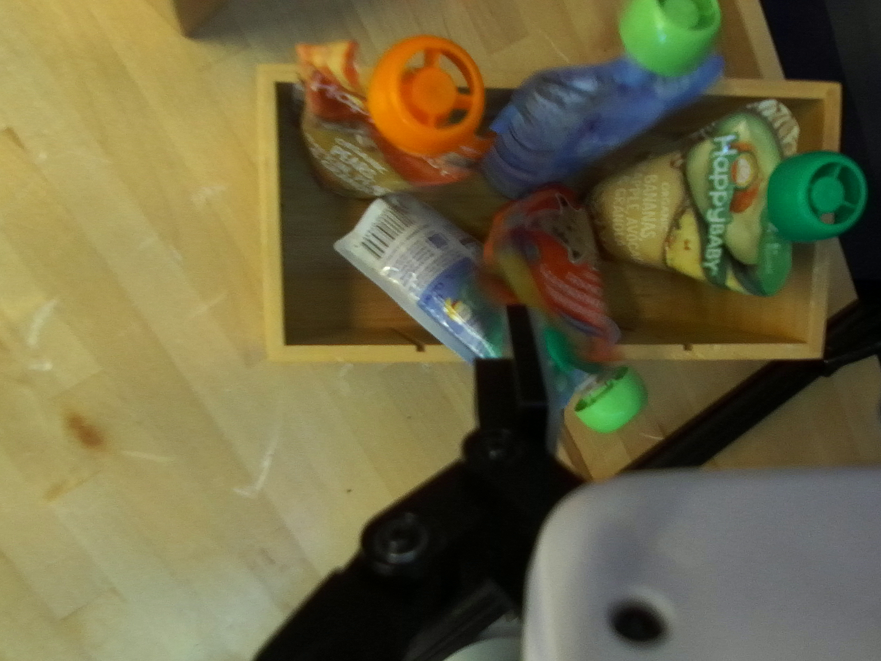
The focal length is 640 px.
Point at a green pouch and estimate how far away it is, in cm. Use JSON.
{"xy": [686, 221], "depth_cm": 28.5}
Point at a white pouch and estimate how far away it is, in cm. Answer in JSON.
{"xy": [416, 264], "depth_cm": 28.9}
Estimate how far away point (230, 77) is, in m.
0.31
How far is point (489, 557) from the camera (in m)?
0.10
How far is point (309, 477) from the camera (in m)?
0.35
